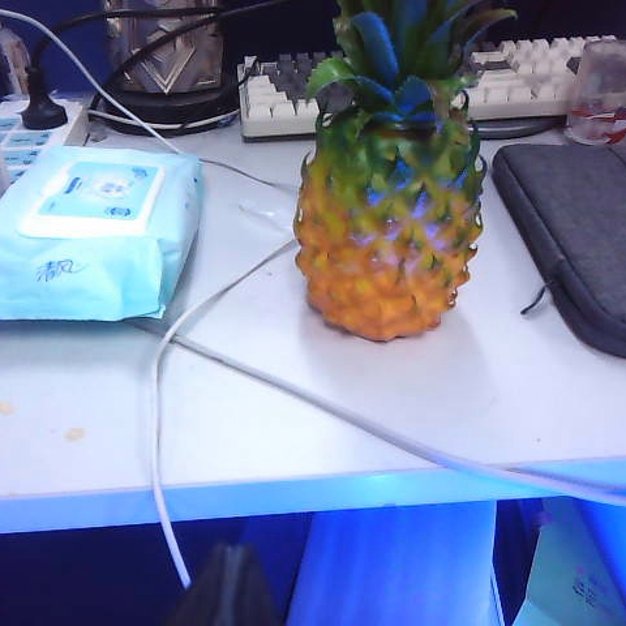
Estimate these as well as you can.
What's the camera's distance to the pineapple?
[a] 7.1 inches
[b] 17.5 inches
[c] 11.2 inches
[d] 4.6 inches
c
Need the left-right offset of the pineapple wrt the fingertips.
[a] 2.1 inches to the left
[b] 2.1 inches to the right
b
